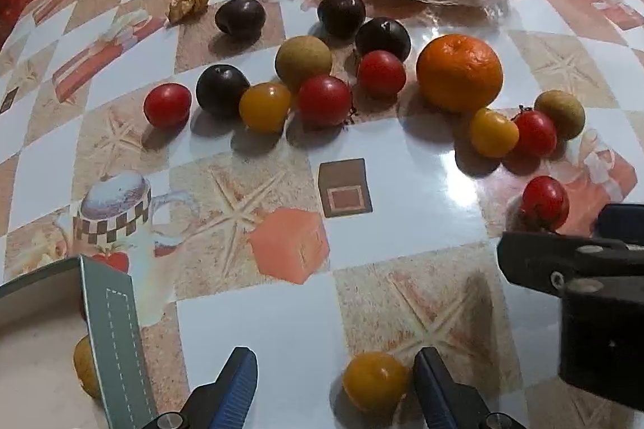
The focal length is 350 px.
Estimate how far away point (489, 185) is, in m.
0.139
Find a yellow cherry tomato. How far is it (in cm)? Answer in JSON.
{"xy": [375, 382], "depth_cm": 10.9}
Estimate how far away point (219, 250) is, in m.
0.138
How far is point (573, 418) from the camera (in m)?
0.116
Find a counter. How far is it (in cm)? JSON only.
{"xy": [287, 348], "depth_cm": 12.9}
